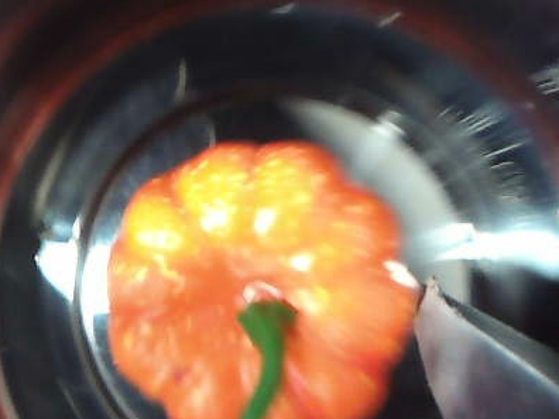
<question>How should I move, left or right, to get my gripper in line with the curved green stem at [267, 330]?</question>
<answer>right</answer>
